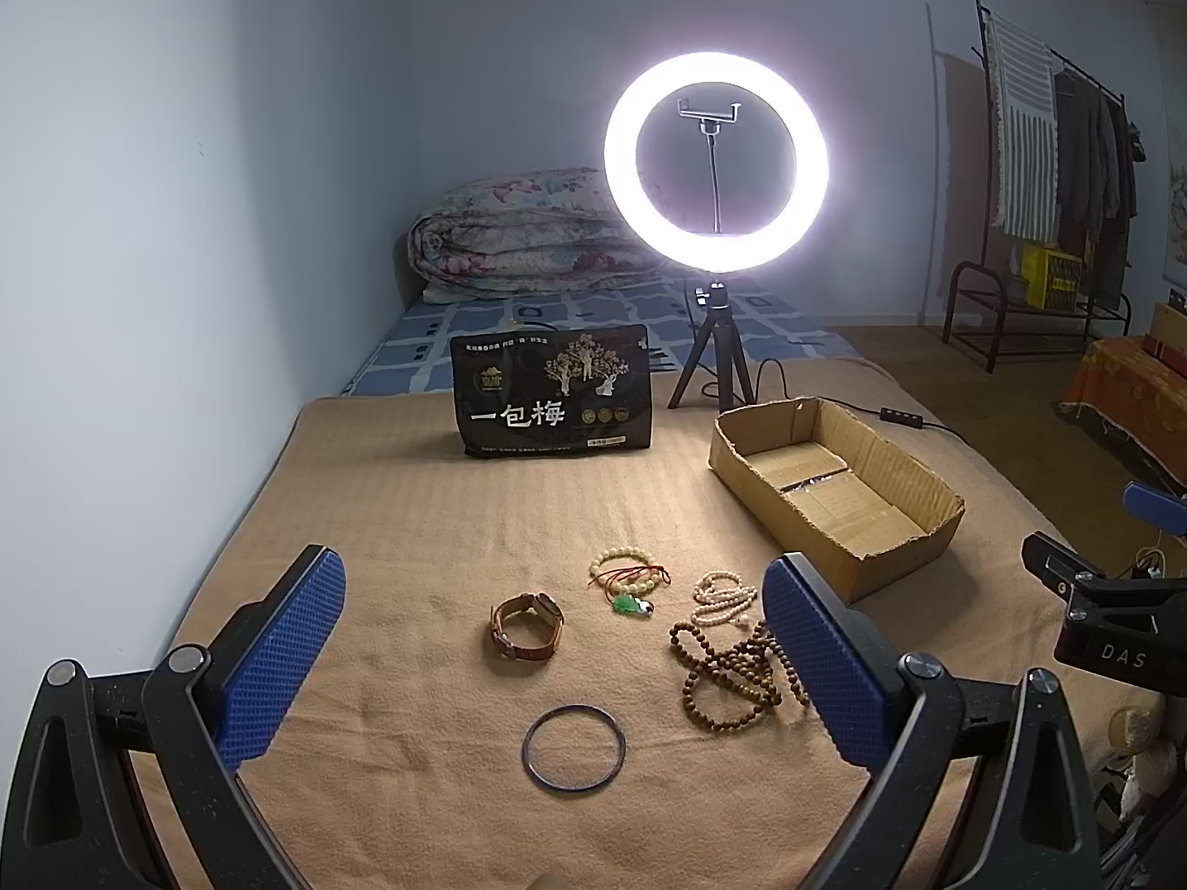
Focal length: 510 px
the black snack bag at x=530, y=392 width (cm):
15
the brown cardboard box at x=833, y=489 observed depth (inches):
20
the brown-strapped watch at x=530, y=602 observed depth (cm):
40
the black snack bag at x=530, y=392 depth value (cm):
61
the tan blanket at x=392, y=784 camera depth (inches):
11
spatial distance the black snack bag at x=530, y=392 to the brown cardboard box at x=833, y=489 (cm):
38
